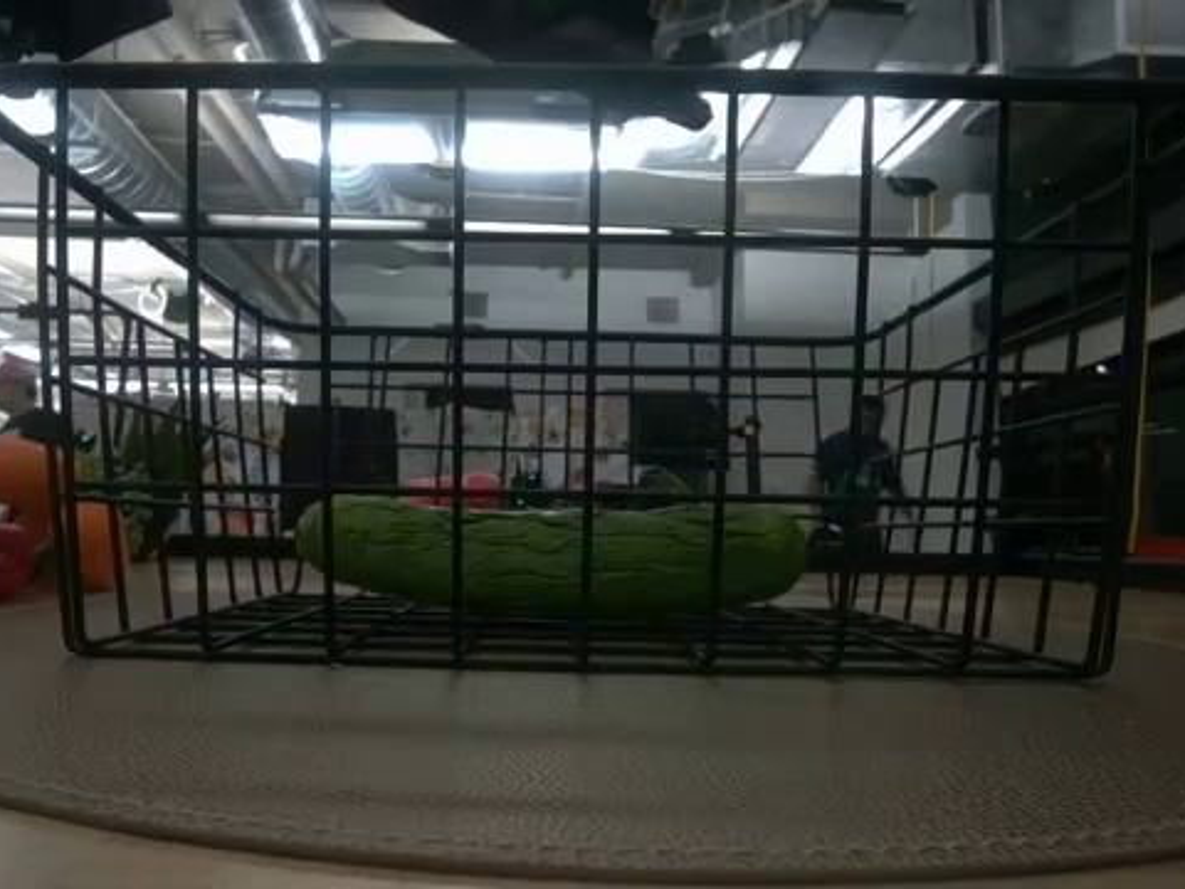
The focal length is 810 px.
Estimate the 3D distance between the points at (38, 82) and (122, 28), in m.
0.06
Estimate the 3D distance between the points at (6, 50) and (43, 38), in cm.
2.5
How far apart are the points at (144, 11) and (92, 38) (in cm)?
4.1
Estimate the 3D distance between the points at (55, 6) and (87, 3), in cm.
1.8
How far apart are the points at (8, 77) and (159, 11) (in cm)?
10.3
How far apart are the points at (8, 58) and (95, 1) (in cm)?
6.3
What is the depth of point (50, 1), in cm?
48.9
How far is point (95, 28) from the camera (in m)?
0.50
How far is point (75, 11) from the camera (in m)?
0.49
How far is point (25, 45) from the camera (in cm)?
48.9
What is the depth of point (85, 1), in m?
0.50
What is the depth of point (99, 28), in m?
0.50
